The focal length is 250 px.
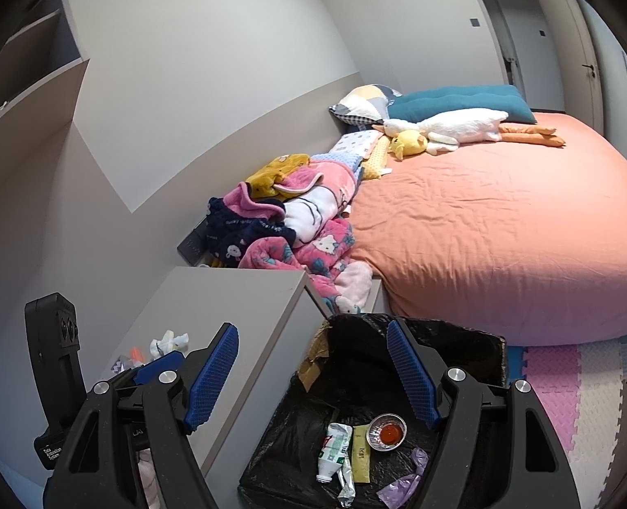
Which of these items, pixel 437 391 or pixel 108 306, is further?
pixel 108 306

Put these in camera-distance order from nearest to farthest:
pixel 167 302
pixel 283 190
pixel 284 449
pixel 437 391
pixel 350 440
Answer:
pixel 437 391
pixel 284 449
pixel 350 440
pixel 167 302
pixel 283 190

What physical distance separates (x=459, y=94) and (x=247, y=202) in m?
1.666

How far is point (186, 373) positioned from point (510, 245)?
81.2 cm

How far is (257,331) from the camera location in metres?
0.365

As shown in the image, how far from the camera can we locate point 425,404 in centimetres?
6.8

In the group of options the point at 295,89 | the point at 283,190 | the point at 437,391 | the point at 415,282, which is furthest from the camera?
the point at 295,89

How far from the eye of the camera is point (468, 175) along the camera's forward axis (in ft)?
2.909

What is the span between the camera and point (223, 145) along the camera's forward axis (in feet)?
2.763

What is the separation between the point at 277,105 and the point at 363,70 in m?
1.710

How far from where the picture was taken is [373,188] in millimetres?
1091

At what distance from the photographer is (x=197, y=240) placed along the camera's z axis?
756 millimetres

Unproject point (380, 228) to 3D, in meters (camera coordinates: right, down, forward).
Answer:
(0.237, -0.091, 0.866)

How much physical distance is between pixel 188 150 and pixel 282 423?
82.0 cm

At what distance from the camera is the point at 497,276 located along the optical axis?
22.60 inches

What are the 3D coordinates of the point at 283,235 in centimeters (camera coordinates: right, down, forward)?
(-7.8, -5.1, 65.5)

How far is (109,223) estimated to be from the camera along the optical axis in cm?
51.3

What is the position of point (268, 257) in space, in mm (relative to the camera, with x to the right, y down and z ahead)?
(-109, 7, 598)

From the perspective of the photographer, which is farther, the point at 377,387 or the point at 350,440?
the point at 377,387

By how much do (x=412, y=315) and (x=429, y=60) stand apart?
2.479 meters

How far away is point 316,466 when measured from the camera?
0.377 meters

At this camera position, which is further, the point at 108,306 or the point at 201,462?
the point at 108,306

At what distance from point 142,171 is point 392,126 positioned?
1.341 meters
